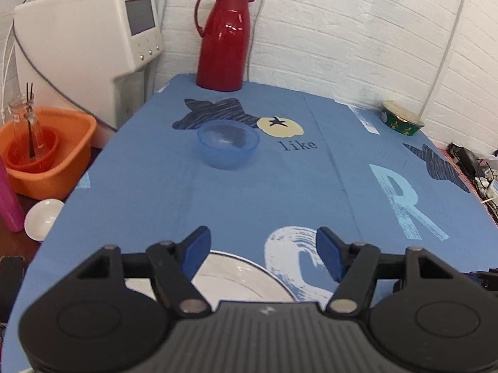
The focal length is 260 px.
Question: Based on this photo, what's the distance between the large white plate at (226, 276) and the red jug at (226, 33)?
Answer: 58.9 centimetres.

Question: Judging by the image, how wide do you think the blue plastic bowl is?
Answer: 9.6 centimetres.

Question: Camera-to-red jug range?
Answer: 59.3 centimetres.

